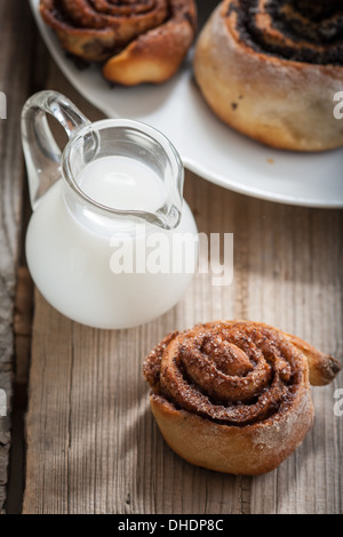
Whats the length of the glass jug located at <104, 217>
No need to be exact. ~4 in
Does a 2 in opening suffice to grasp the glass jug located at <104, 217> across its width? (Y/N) N
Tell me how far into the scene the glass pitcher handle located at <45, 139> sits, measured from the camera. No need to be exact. ~19 in
